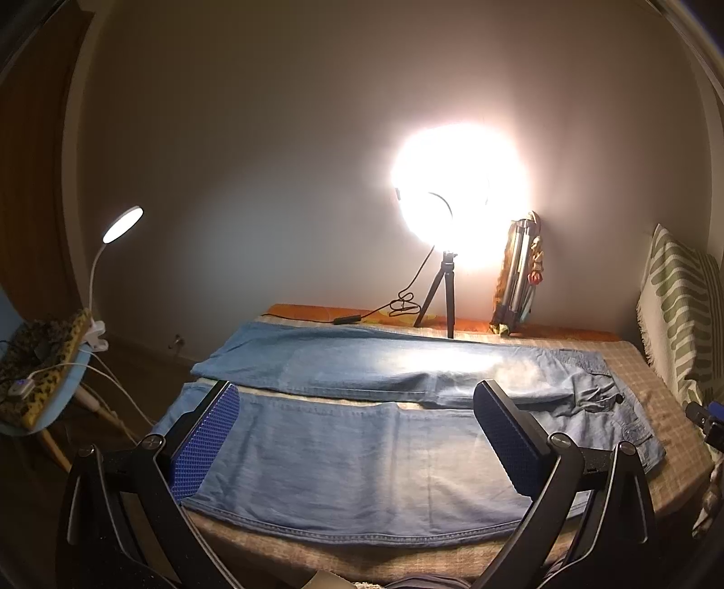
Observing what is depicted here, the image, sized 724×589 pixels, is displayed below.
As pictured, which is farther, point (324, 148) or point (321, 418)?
point (324, 148)

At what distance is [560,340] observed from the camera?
1.986 ft

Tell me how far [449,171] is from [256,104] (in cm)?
49.9

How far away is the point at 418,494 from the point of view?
0.27 m

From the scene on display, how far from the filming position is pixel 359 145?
1.846 ft

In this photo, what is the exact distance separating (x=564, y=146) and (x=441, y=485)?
0.75 metres

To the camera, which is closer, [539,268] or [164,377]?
[539,268]

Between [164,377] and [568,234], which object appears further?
[164,377]

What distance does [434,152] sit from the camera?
1.721ft

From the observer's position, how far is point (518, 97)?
1.457 feet

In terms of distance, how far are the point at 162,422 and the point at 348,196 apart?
59.4 centimetres

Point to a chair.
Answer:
(66, 390)

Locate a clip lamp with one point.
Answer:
(120,224)

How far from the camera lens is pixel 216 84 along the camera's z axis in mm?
520

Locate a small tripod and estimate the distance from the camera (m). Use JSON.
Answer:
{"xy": [450, 299], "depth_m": 0.596}

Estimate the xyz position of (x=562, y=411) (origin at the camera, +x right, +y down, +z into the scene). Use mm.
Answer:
(342, 184, 357)

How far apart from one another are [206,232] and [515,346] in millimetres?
857

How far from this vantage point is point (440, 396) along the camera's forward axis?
0.41m

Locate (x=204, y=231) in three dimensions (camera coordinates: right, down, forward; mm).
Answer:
(-443, -202, 706)

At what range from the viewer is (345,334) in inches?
23.43
